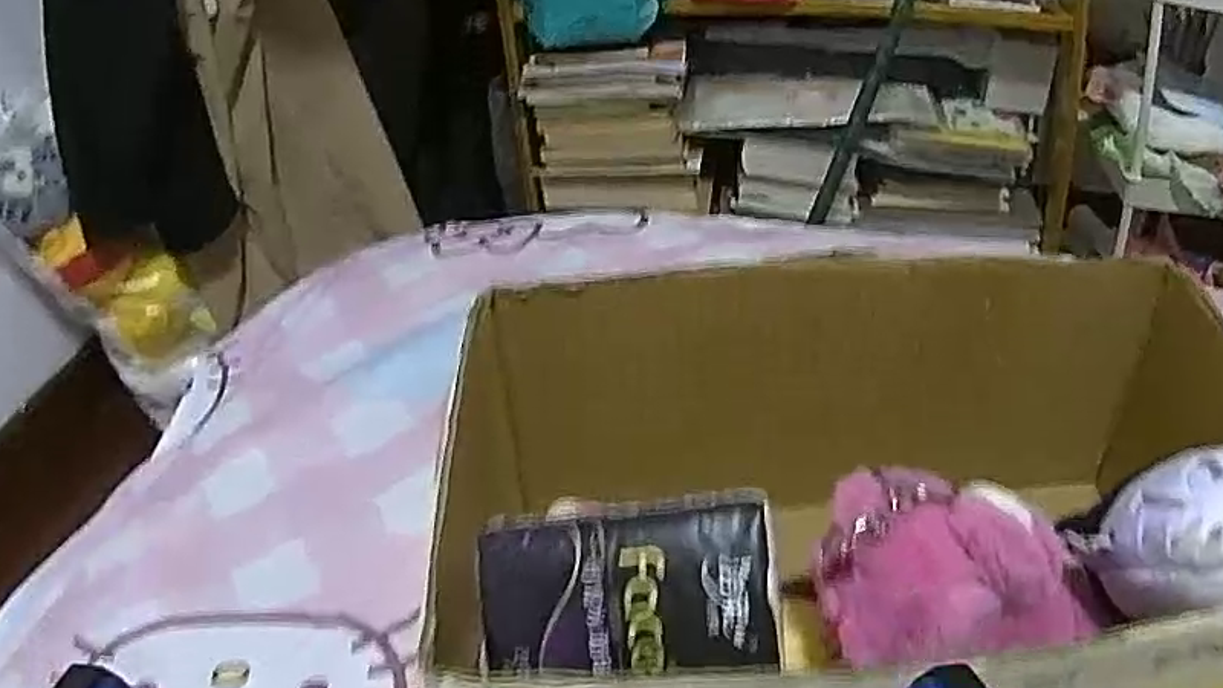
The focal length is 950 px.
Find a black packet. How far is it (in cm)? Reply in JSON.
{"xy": [648, 587], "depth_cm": 19.5}
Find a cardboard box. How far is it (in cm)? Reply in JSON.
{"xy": [1047, 381], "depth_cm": 30.1}
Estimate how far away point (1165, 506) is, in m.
0.195
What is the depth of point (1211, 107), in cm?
81.1
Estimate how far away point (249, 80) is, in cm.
101.4
